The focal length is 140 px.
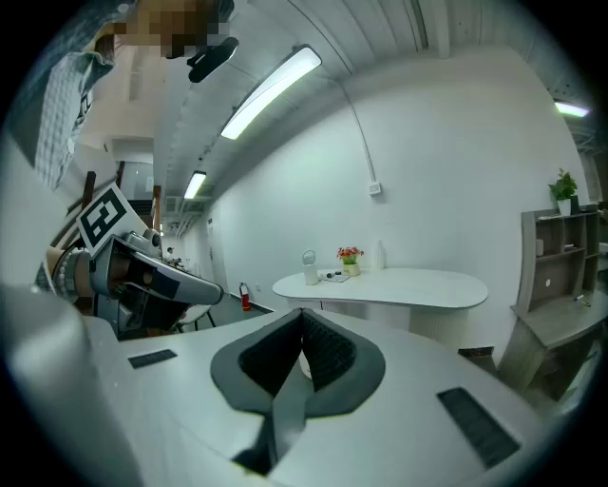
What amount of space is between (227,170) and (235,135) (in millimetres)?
1506

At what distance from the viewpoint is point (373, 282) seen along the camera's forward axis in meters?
0.74

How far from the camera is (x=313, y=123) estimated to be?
1213 millimetres

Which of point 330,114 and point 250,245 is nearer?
point 330,114

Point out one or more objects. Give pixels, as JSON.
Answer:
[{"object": "potted plant", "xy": [565, 186]}]

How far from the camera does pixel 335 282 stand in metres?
0.83

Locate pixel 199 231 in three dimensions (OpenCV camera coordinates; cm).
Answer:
(-346.9, -39.2, 418.8)

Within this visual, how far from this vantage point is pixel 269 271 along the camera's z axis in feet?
6.05

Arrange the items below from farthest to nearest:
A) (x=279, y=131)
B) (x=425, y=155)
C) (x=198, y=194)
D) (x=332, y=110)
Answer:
(x=198, y=194) > (x=279, y=131) > (x=332, y=110) > (x=425, y=155)

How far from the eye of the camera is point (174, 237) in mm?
3689

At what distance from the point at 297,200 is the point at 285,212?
8.47 inches

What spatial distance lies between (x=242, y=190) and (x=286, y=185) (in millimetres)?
1023

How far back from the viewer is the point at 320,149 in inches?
47.47

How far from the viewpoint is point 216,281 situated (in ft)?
11.34

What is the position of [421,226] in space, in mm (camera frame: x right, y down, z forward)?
(761, -108, 788)

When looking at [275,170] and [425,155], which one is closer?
[425,155]

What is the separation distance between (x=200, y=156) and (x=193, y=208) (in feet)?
7.87

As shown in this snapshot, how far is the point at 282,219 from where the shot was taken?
159.0 centimetres
